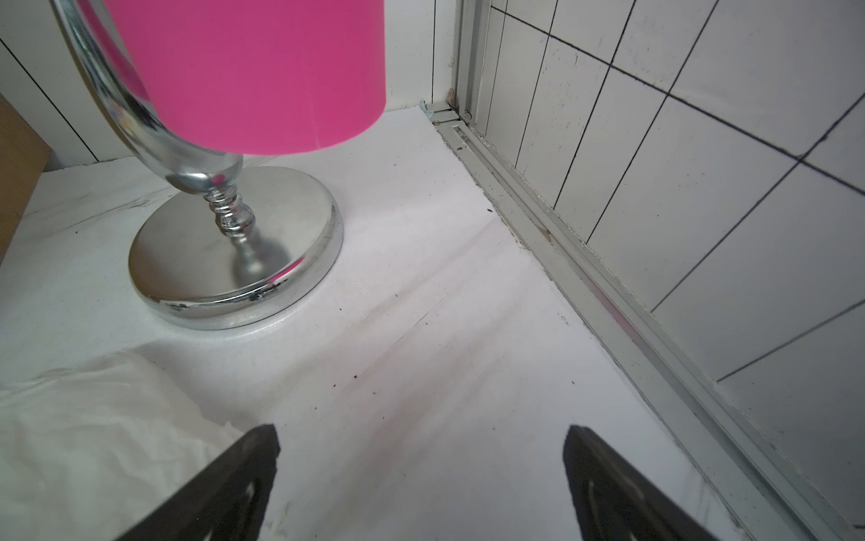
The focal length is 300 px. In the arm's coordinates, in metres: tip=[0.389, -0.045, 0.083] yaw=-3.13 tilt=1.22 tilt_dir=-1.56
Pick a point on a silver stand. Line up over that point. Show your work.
Silver stand: at (234, 252)
Spot straight below the gripper: (424, 490)
Offset right in the image ~ -0.136 m
Offset up in the image ~ 0.127 m
Image right, in the arm's axes = (cos(yaw), sin(yaw)) = (cos(-3.13), sin(-3.13)) = (-1.000, -0.012)
Image up, in the arm's axes = (-sin(yaw), cos(yaw)) = (0.012, -1.000)
Move = offset right * image right + offset up * image up = -0.136 * (-1.000, -0.012) + 0.127 * (0.012, -1.000) = (0.138, -0.125) m
Target = tip + move = (0.389, -0.045) + (0.138, -0.125) = (0.527, -0.170) m
Distance to move = sqrt(0.138**2 + (-0.125)**2) = 0.186 m
Lined up before moving (within 0.02 m)? 0.186 >= 0.02, so no
